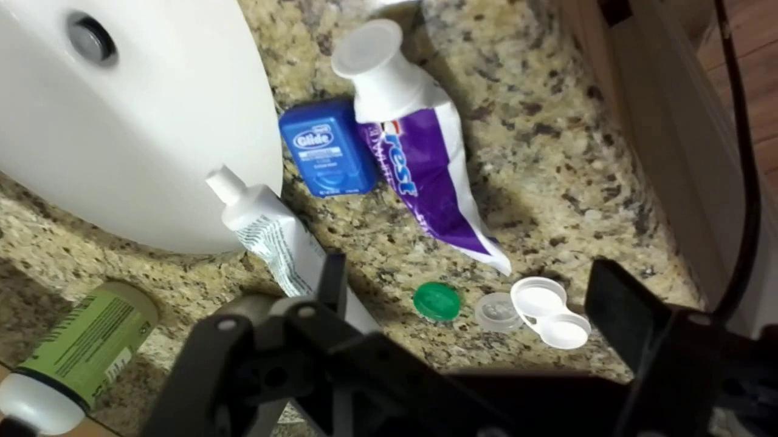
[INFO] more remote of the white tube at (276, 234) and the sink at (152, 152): the sink
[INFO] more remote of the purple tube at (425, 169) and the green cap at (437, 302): the green cap
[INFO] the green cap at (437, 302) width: 3.4 cm
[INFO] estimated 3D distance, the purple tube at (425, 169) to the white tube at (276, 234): 11.1 cm
